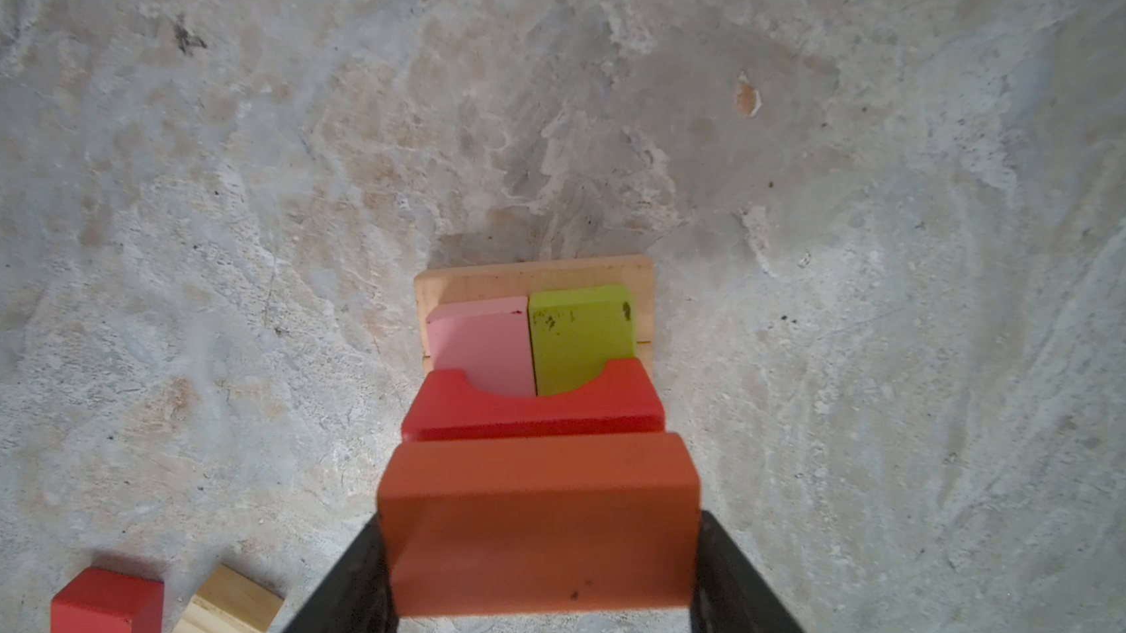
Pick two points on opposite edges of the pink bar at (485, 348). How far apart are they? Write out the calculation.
Real size ≈ 2.9 cm
Edge pixels: (429, 354), (530, 345)
Size in pixels = √((530 - 429)² + (354 - 345)²) = 101 px
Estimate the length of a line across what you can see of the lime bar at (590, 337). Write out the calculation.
Real size ≈ 2.9 cm
Edge pixels: (532, 344), (635, 333)
Size in pixels = √((635 - 532)² + (344 - 333)²) = 104 px
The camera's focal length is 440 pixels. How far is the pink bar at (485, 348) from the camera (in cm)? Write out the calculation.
Depth = focal length · real size / size in pixels = 440 · 2.9 / 101 = 12.6 cm
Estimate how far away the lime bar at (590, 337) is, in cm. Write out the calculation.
Depth = focal length · real size / size in pixels = 440 · 2.9 / 104 = 12.3 cm
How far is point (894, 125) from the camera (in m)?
0.142
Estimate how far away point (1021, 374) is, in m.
0.160
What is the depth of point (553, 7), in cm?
13.5
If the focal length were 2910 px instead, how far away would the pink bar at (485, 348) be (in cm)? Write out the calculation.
Depth = focal length · real size / size in pixels = 2910 · 2.9 / 101 = 83.6 cm
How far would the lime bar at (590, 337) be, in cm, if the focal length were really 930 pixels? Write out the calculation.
Depth = focal length · real size / size in pixels = 930 · 2.9 / 104 = 25.9 cm
